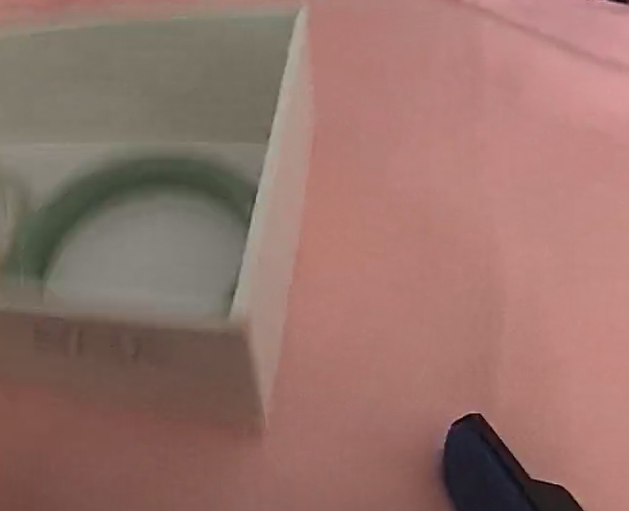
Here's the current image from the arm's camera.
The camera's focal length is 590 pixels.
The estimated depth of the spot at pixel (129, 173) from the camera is 16.3 centimetres.
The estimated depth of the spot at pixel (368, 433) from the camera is 12.2 centimetres.
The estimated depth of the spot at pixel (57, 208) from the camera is 15.7 centimetres.
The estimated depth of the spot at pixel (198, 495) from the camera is 11.4 centimetres.
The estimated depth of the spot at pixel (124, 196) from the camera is 16.3 centimetres.
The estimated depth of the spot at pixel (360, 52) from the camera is 19.7 centimetres.
